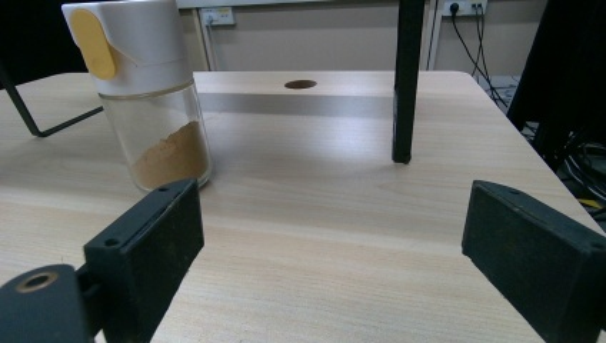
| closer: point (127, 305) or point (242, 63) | Point (127, 305). |
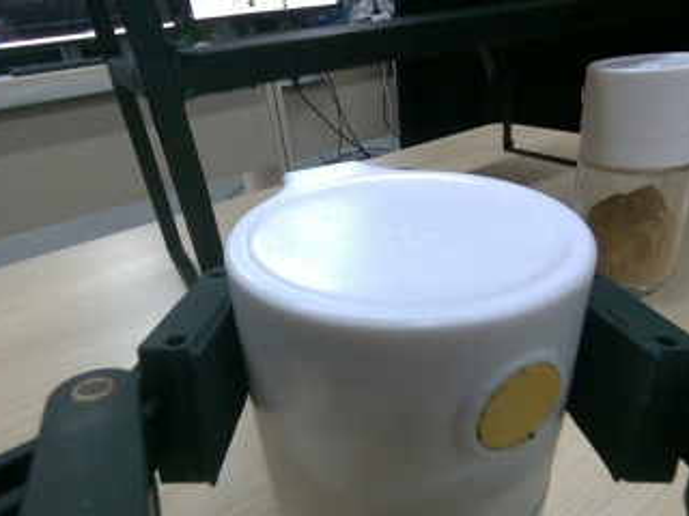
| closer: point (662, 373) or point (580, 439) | Point (662, 373). |
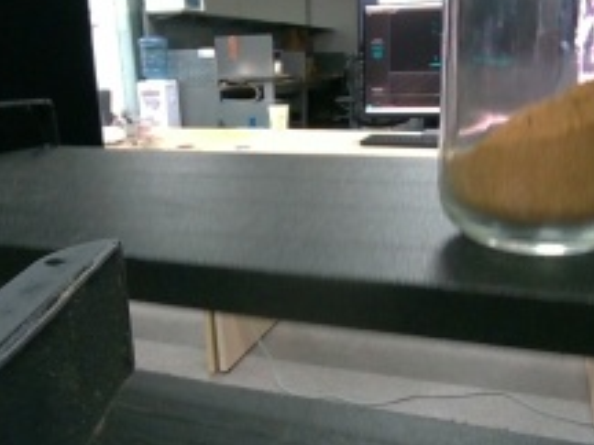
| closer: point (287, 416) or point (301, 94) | Point (287, 416). |
